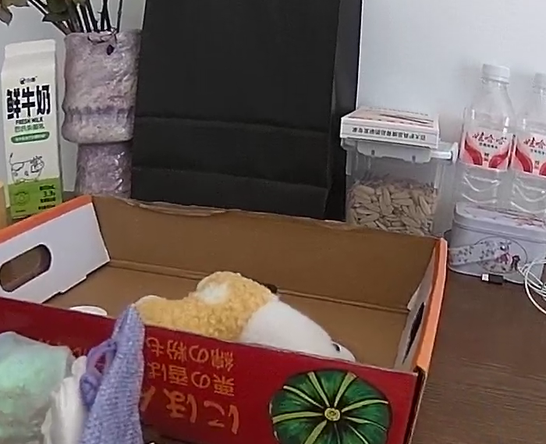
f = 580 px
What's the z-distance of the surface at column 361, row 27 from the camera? 71.2 cm
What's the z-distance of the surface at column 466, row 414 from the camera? 33.9 cm
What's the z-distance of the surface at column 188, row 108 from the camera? 69.7 cm
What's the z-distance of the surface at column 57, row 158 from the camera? 73.7 cm
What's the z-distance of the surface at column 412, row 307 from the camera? 46.8 cm
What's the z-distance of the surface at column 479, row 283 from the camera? 57.3 cm
